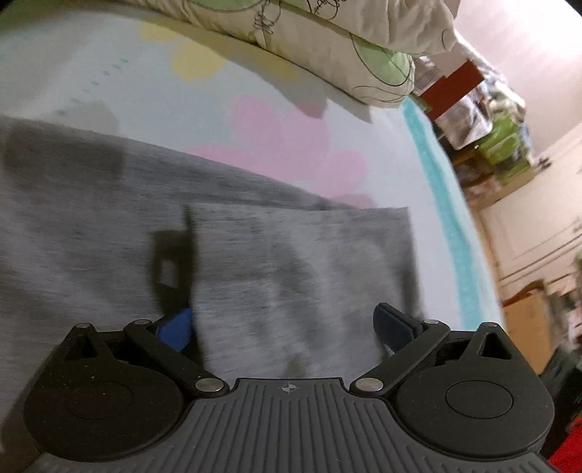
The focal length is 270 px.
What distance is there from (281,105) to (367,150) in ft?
0.464

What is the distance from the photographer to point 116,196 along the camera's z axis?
0.438 feet

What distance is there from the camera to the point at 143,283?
12.8cm

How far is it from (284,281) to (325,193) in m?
0.112

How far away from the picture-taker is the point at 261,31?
30.5 centimetres

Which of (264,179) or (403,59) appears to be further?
(403,59)

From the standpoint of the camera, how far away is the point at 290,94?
31.0 cm

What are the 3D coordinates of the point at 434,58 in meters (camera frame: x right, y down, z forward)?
(0.473, -0.645, 0.667)

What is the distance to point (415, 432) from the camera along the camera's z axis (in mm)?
45

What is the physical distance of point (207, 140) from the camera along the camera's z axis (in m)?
0.198

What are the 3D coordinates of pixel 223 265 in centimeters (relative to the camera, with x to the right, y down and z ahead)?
(-4.1, 1.0, 15.5)

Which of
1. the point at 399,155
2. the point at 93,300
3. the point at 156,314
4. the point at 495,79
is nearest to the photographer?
the point at 93,300

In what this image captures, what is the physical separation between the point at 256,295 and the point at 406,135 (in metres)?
0.518

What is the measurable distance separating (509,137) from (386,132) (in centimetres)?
128.5

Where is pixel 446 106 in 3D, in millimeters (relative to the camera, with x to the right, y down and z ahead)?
(537, -502, 761)

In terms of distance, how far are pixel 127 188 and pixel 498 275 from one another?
8.251 ft

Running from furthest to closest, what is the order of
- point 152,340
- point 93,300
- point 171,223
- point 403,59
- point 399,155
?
point 399,155, point 403,59, point 171,223, point 93,300, point 152,340

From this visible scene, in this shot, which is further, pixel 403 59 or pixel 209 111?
pixel 403 59

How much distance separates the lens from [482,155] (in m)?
1.299

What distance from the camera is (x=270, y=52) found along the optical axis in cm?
34.7

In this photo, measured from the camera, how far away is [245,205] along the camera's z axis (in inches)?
7.12

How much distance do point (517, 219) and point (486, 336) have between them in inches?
100.51

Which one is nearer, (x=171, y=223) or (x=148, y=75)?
(x=171, y=223)
